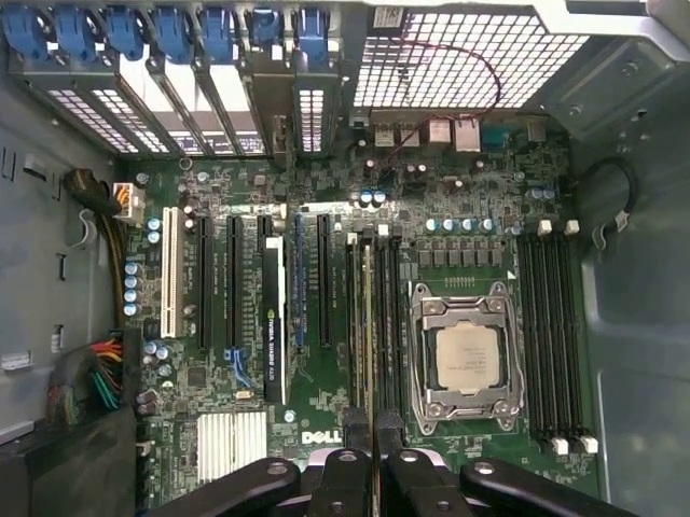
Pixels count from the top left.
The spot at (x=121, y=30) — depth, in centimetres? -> 17.9 centimetres
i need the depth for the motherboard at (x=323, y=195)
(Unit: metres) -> 0.304 metres
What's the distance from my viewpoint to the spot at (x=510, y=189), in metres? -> 0.314 metres
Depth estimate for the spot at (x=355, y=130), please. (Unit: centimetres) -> 29.6 centimetres
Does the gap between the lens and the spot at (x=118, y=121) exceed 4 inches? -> Yep
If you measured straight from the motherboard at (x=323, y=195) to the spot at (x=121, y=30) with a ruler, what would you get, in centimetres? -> 15.7 centimetres
